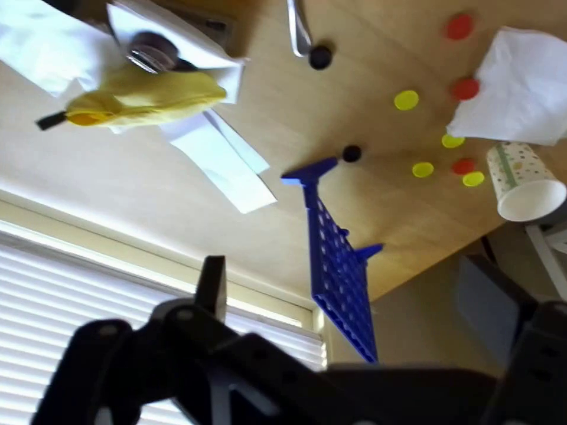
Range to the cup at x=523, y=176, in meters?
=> ~0.628 m.
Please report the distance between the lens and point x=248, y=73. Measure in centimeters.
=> ~60.0 cm.
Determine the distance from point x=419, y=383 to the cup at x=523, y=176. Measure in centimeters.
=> ~62.4 cm.
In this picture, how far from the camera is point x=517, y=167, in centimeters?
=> ~64.5 cm.
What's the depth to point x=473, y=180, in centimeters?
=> ~75.8 cm.
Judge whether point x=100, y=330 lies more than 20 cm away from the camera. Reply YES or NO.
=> NO.
